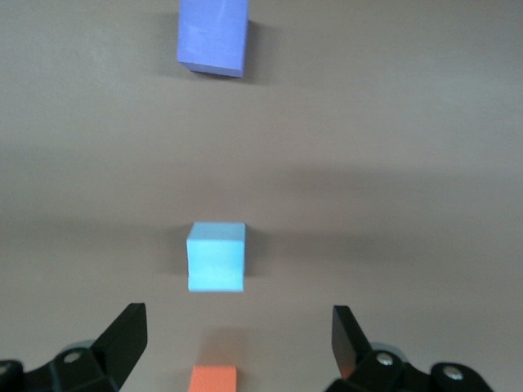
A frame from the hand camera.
### Looking through the gripper camera, what's the vertical distance between the gripper's aim line and the blue block near (211, 24) in cm?
20 up

### For the fingers to point straight at the orange block near (207, 379), how much horizontal and vertical travel is needed in cm?
6 left, then 22 down

### Would moving the gripper 12 centimeters in its pointing direction leave it still before the orange block near (207, 379)? (Y/N)
Y

### Is the blue block near (211, 24) leftward or rightward of the gripper?
left

### How far must you still advance to be level with the blue block near (211, 24) in cm?
15

